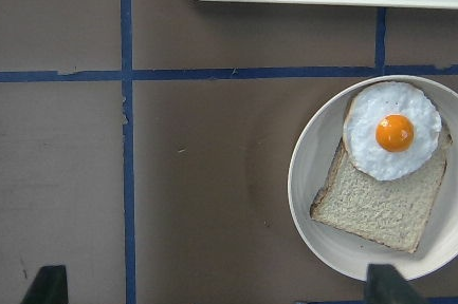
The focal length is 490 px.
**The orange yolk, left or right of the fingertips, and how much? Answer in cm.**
18.4 centimetres to the right

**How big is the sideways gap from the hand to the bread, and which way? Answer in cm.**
18.7 centimetres to the right

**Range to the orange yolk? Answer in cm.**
around 43.8 centimetres

